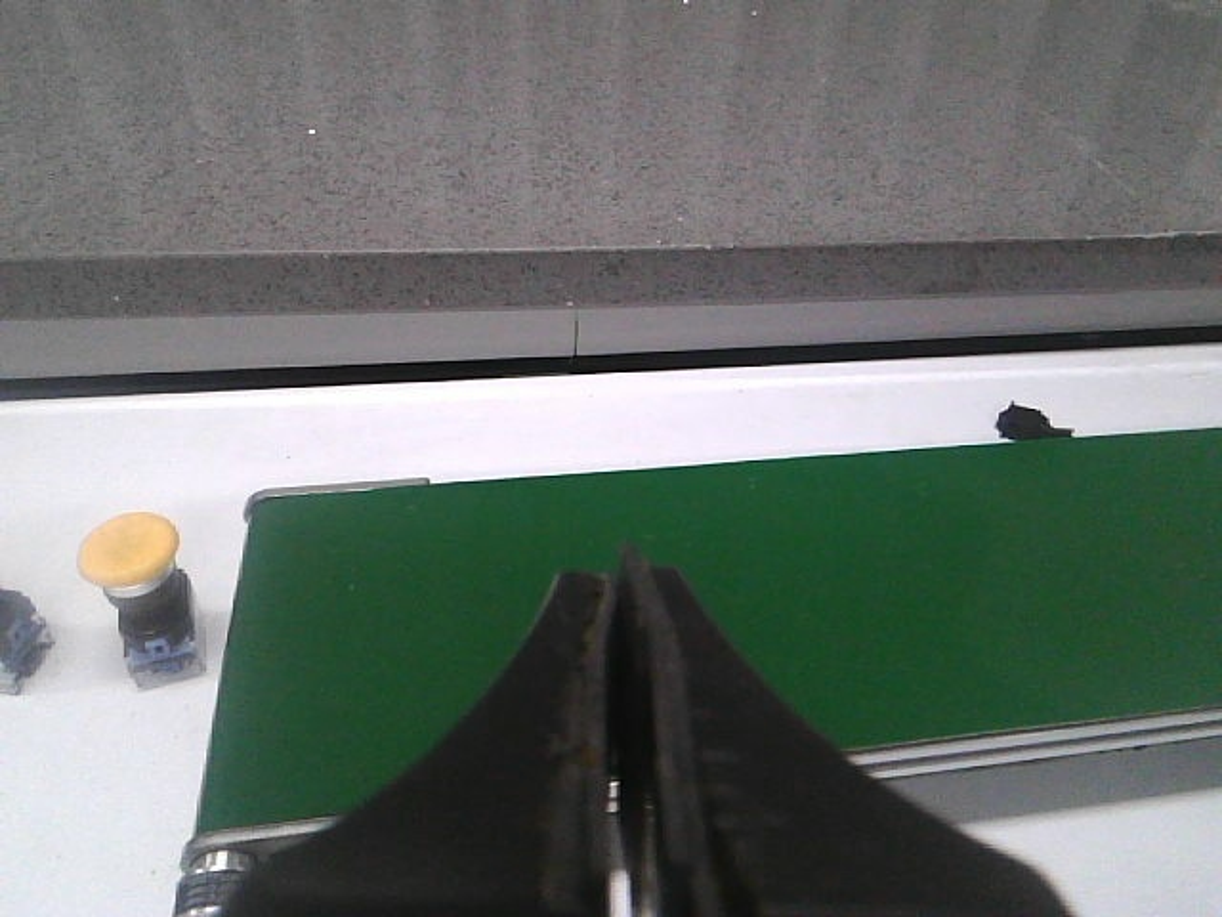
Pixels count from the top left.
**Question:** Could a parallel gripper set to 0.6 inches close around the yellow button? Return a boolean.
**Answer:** False

